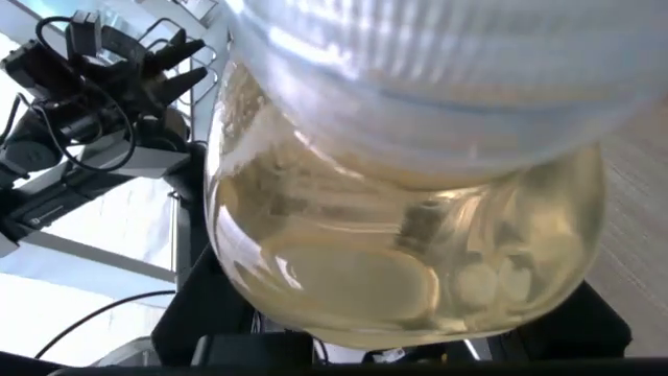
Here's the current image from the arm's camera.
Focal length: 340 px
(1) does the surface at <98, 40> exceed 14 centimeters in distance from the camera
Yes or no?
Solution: yes
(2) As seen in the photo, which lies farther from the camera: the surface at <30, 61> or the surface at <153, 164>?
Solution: The surface at <153, 164> is farther.
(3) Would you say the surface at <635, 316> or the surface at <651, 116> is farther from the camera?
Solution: I'd go with the surface at <651, 116>.
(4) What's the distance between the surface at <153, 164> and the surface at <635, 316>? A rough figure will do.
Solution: Looks like 52 centimeters.
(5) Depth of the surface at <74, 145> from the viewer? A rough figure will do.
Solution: Its depth is about 38 centimeters.
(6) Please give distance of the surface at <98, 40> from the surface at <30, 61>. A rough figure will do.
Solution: roughly 6 centimeters
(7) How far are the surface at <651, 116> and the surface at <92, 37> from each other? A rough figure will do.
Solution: approx 60 centimeters
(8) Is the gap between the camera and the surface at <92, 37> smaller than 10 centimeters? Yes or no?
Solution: no
